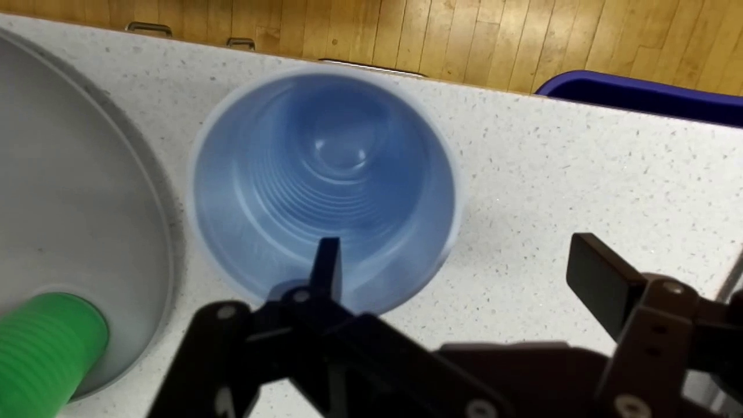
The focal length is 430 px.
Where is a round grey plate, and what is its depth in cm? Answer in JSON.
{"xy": [83, 233], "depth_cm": 26.8}
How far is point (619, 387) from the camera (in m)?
0.073
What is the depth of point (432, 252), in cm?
17.2
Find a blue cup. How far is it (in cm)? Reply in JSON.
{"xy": [323, 161], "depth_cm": 23.1}
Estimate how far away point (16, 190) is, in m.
0.259
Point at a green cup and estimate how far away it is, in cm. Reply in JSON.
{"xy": [53, 330], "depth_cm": 25.3}
